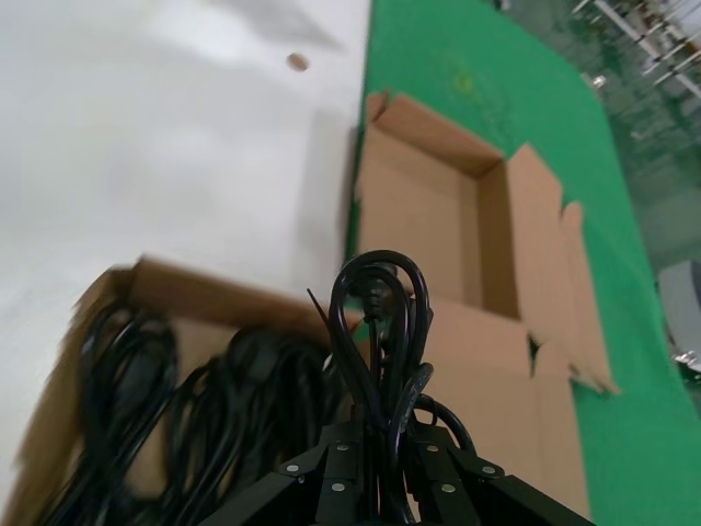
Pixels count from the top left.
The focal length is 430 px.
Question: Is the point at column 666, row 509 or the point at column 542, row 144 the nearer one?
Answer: the point at column 666, row 509

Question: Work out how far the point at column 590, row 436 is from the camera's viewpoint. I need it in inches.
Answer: roughly 20.1 inches

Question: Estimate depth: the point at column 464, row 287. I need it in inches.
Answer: roughly 19.8 inches

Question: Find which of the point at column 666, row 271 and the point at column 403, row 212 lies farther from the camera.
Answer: the point at column 666, row 271

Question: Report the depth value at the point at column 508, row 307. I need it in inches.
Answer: roughly 18.8 inches

